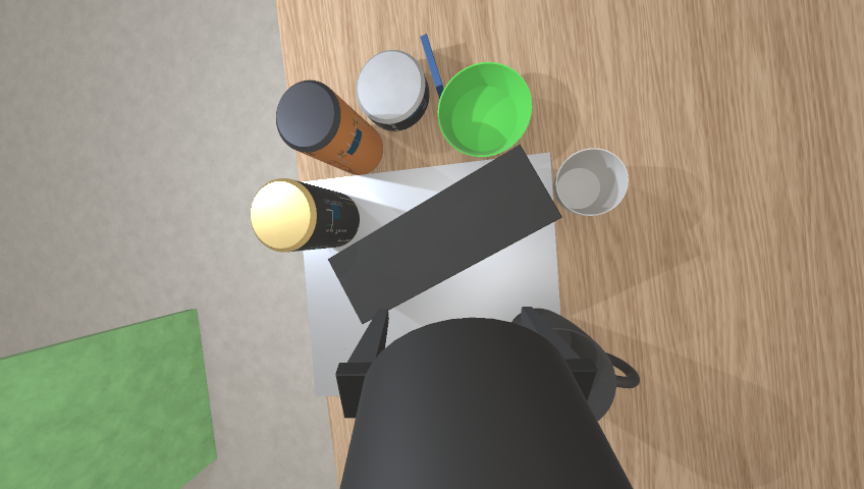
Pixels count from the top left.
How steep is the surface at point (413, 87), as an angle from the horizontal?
Around 0°
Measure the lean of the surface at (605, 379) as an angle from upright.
Around 1°
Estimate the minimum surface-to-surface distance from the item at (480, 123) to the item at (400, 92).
Around 22 millimeters
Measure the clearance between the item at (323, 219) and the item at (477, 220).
Around 21 millimeters
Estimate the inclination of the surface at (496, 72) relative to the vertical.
Around 22°
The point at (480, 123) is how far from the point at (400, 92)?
Around 99 millimeters
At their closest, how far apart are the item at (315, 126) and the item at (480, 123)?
Around 78 millimeters
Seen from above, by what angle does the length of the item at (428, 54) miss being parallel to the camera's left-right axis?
Around 73°
